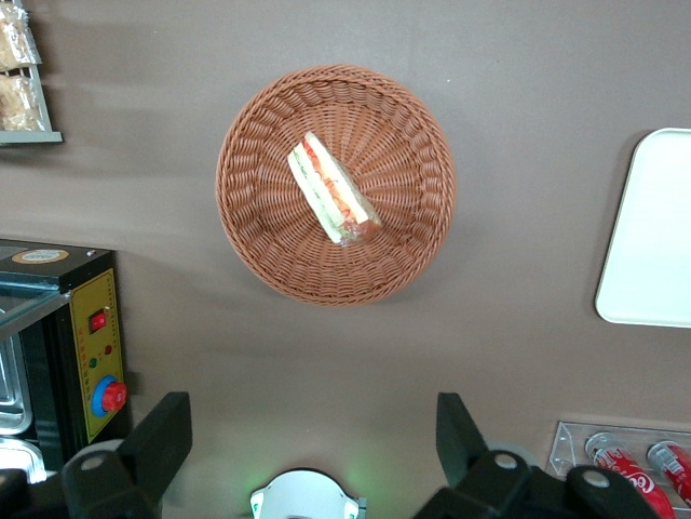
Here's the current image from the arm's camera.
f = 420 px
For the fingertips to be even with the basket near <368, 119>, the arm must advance 0.391 metres.
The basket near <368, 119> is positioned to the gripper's right.
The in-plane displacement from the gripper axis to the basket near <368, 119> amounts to 0.040 metres to the right and 0.171 metres up.
